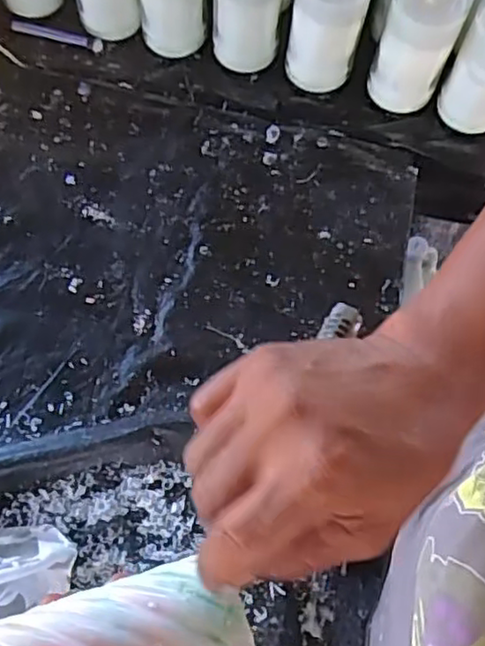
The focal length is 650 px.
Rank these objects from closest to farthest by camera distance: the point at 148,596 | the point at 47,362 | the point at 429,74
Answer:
1. the point at 148,596
2. the point at 47,362
3. the point at 429,74

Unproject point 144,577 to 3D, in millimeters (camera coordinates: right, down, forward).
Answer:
(-42, 109, 263)

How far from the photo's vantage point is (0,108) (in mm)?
667

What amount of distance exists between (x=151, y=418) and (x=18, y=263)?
7.90 inches

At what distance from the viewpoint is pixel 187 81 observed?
68.7 cm

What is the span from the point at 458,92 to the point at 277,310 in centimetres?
26.2

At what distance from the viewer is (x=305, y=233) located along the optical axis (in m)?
0.632

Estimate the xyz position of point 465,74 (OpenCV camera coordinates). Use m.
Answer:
(0.197, -0.217, 0.621)

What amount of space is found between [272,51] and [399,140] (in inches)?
5.94

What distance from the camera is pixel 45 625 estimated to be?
0.781 ft

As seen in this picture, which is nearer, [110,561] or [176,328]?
[110,561]

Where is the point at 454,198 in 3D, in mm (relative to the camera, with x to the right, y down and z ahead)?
(231, -132, 744)

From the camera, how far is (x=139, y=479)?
537mm

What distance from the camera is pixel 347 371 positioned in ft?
0.818

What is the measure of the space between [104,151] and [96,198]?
0.169 ft

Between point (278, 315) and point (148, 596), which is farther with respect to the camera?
point (278, 315)

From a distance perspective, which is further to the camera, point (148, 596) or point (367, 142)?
point (367, 142)

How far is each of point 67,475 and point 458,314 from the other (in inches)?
14.85

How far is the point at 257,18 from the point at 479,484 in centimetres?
47.3

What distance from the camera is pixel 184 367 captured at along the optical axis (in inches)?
22.85

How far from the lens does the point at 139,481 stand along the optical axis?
53.6cm

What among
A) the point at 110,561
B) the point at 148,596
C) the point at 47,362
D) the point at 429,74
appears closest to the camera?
the point at 148,596

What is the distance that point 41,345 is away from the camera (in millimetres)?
582
